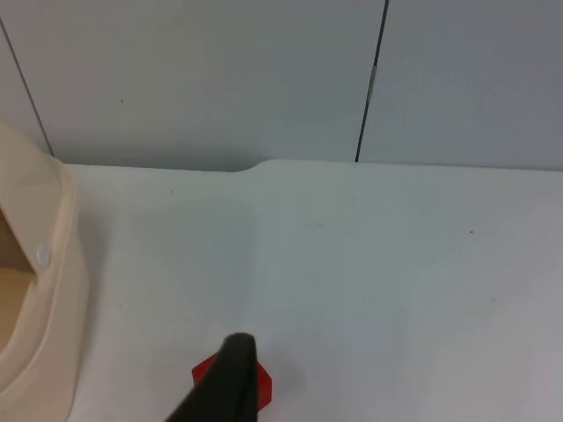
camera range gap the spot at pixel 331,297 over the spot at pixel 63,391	10.7 cm
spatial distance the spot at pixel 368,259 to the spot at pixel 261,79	23.0 cm
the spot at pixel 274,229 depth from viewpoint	61.2 cm
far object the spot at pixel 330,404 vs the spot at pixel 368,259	the spot at pixel 368,259
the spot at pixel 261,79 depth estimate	58.9 cm
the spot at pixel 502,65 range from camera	56.3 cm
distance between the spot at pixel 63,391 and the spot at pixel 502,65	52.3 cm
